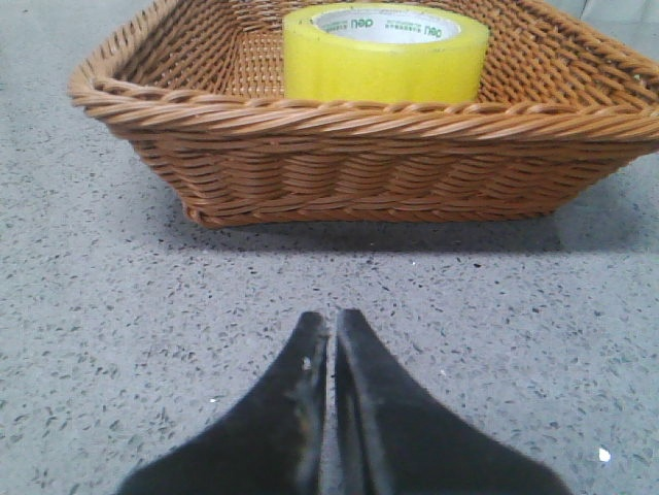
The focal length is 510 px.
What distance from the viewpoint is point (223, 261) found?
0.211m

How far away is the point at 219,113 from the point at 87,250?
0.301ft

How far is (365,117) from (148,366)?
0.358ft

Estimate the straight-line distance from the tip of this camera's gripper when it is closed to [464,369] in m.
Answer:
0.071

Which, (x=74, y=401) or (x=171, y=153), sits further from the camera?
(x=171, y=153)

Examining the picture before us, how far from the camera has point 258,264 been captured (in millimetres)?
210

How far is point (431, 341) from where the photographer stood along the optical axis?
0.179 metres

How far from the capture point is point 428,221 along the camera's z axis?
23.6 cm

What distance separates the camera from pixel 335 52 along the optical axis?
0.241 m

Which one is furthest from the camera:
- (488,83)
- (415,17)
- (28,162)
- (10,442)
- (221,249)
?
(488,83)

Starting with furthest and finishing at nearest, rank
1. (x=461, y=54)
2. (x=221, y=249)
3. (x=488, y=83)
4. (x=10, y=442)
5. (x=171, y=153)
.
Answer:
(x=488, y=83)
(x=461, y=54)
(x=221, y=249)
(x=171, y=153)
(x=10, y=442)

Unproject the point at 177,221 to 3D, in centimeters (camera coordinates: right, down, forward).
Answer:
(-7.0, -0.3, 23.2)

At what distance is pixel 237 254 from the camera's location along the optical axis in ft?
0.704

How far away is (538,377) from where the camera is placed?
0.550 ft

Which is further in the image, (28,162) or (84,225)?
(28,162)

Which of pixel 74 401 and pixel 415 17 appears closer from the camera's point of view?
pixel 74 401

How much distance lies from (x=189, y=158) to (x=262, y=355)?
0.250 feet

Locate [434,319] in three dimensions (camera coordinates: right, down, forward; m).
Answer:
(0.038, 0.034, 0.188)

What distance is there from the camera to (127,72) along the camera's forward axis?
21.5 centimetres

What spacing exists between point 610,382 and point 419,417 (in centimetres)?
12.9

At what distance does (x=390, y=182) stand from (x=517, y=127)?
0.052 meters

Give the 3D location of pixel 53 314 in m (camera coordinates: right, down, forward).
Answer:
(-0.099, 0.031, 0.183)

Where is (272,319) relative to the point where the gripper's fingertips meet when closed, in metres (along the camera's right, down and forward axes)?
(-0.021, 0.000, 0.068)

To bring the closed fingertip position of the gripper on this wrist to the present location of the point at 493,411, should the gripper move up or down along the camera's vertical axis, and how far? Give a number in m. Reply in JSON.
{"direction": "down", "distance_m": 0.024}

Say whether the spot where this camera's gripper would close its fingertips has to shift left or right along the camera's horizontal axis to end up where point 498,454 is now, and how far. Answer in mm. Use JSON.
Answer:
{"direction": "right", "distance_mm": 20}

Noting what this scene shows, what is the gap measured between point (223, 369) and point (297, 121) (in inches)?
3.36

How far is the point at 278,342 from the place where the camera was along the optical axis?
176 mm
